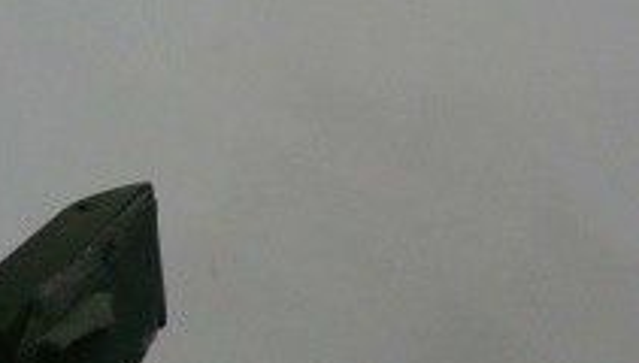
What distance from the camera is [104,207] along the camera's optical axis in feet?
0.296

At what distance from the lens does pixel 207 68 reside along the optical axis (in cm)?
21.7

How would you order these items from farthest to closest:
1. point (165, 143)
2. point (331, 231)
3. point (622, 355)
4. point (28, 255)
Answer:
point (165, 143) → point (331, 231) → point (622, 355) → point (28, 255)

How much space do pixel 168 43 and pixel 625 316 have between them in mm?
163

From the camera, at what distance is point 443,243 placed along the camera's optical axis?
177 millimetres

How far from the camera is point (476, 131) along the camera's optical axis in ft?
0.648

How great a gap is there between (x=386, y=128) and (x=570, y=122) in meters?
0.057

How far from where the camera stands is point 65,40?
227 mm

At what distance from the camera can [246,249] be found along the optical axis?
0.179m

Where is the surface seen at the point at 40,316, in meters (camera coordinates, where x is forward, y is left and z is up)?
(0.069, 0.028, -0.014)

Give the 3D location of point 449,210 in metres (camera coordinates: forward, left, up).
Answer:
(0.183, -0.037, -0.008)

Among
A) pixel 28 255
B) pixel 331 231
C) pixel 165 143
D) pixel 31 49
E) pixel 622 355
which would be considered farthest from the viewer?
pixel 31 49

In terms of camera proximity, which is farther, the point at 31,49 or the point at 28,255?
the point at 31,49

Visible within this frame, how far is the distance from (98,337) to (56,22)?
0.180 m

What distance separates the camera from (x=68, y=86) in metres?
0.215

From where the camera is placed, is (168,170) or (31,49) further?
(31,49)

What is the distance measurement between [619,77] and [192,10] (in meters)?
0.146

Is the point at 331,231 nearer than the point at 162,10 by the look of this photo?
Yes

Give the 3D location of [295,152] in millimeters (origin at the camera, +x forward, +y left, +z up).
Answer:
(196, 7, 8)

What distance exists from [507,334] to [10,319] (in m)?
0.126

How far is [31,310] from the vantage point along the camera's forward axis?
0.224 ft

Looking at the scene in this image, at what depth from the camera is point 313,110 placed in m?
0.205

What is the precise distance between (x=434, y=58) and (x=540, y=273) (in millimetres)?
81
